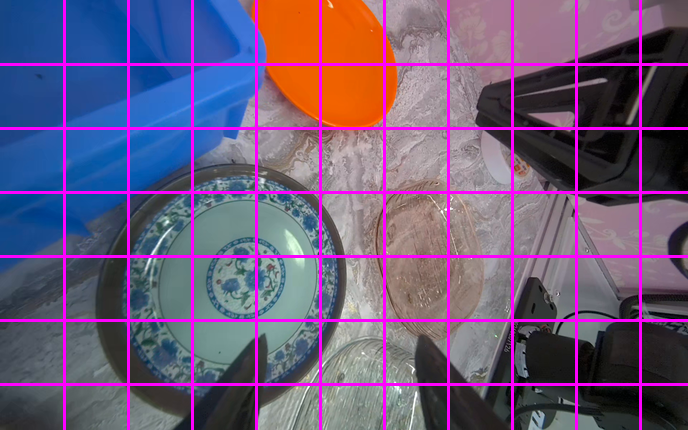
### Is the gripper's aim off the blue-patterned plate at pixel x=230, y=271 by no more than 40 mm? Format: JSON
{"estimate": false}

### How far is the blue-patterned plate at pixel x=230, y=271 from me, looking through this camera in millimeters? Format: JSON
{"estimate_mm": 172}

